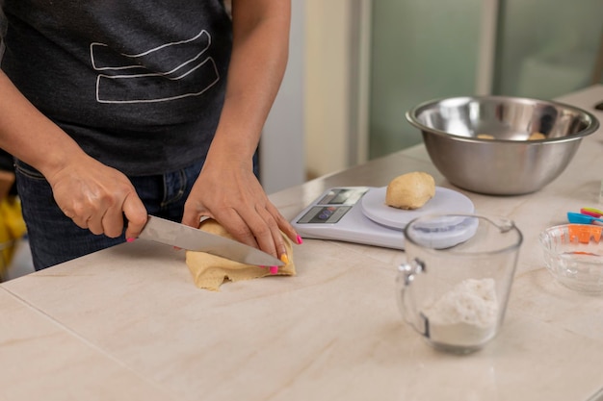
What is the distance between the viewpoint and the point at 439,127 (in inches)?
51.4

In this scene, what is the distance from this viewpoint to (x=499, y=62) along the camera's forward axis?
8.75 feet

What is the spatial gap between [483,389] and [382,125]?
2590mm

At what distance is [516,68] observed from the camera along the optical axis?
8.60 feet

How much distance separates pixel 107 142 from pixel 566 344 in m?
0.74

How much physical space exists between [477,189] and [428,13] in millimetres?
1818

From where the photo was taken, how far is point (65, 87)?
1.12 meters

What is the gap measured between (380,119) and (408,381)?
258 centimetres

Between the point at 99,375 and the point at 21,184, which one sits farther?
the point at 21,184

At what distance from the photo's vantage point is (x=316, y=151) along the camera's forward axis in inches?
134

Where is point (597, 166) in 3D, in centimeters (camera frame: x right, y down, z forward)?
(52, -6, 130)

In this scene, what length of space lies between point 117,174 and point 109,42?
0.25 metres

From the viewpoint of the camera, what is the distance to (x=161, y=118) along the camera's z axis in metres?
1.17

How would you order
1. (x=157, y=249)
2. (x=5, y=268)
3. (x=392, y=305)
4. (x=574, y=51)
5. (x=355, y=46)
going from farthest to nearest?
(x=355, y=46) > (x=574, y=51) > (x=5, y=268) > (x=157, y=249) > (x=392, y=305)

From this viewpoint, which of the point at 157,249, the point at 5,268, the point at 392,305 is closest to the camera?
the point at 392,305

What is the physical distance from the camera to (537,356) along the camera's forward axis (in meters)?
0.74

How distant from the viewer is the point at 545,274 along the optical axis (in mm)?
914

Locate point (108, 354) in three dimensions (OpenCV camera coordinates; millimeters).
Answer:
(-196, 157, 749)

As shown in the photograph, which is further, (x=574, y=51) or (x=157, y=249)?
(x=574, y=51)

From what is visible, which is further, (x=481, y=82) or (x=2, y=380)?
(x=481, y=82)

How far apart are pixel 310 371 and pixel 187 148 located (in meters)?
0.61

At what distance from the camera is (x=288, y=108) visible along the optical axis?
2.46 meters

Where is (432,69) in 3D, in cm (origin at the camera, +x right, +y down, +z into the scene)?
(52, -52, 291)
